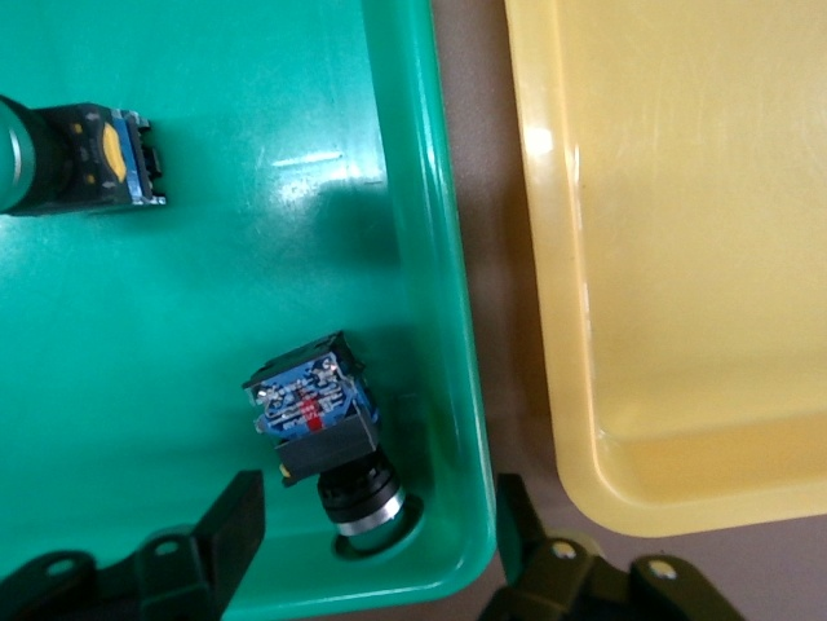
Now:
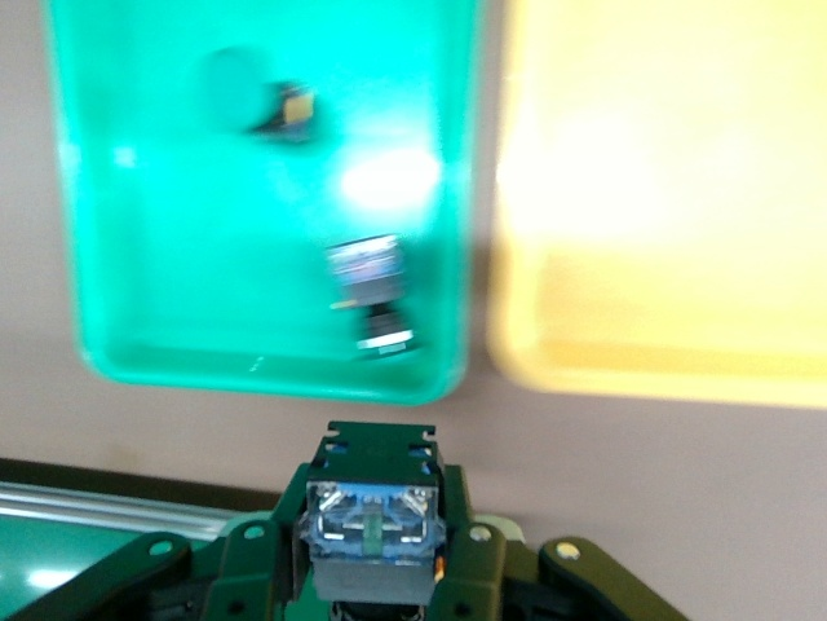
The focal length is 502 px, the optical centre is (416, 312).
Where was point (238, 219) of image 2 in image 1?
[77, 354]
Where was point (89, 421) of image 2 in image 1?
out of view
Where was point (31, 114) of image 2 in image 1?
out of view
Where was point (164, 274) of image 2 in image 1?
out of view
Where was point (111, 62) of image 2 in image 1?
out of view
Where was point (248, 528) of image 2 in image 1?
on the gripper
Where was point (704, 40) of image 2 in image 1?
out of view
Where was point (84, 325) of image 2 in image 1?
out of view
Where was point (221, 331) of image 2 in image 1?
[98, 535]
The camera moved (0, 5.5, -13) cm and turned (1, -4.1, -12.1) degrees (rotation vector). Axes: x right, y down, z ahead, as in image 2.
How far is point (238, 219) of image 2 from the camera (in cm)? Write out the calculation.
Same point in image 1: (77, 354)
Lens distortion: small
Without the rotation = (77, 354) rotated by (-1, 4.1, 12.1) degrees = (125, 295)
Disparity in x = 125 - 238 = -113 px
Pixels from centre = 125 - 416 = -291 px
Depth = (focal length * move right - pixels from centre * move ahead) / disparity = (502 * 0 - (-291) * (-13)) / (-113) = (0 - 3783) / (-113) = -3783 / (-113) = 33.5 cm
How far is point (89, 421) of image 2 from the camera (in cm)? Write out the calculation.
Same point in image 1: out of view, so can't triangulate
Depth ~ 36.9 cm
